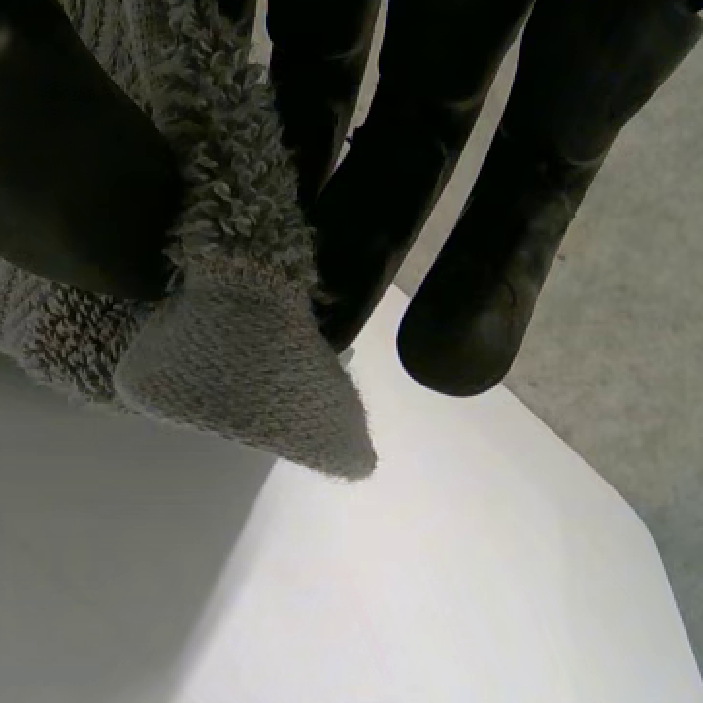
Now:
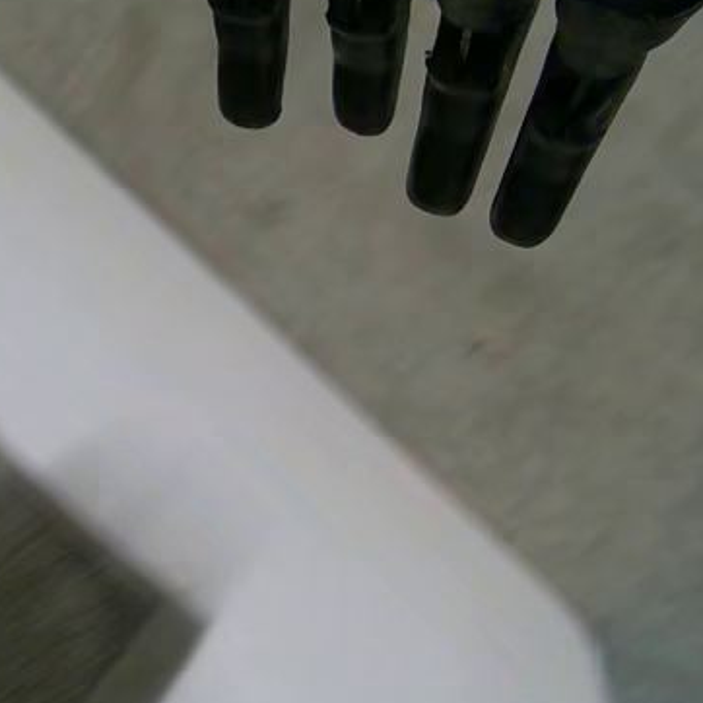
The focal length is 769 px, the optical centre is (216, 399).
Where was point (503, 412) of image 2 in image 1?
[567, 310]
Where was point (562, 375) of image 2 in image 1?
[625, 272]
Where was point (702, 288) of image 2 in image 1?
out of view
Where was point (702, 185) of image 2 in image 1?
out of view
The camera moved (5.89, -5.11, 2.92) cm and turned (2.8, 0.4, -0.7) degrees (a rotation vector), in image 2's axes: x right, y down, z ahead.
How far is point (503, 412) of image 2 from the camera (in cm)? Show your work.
In image 1: (567, 310)
Lens distortion: small
Corrected for the turn = (567, 310) rotated by (-2.8, -0.4, 0.7) degrees = (560, 352)
Shift in y = 352 − 412 = -60 px
Pixels from centre = 352 − 399 = -47 px
Depth = (focal length × move down − pixels from centre × move ahead) / shift = (769 × (-5.11) − (-47) × 2.92) / (-60) = (-3929.59 − (-137.24)) / (-60) = -3792.35 / (-60) = 63.2 cm
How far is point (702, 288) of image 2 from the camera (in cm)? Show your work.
In image 1: out of view, so can't triangulate
Estimated depth ≈ 54.9 cm
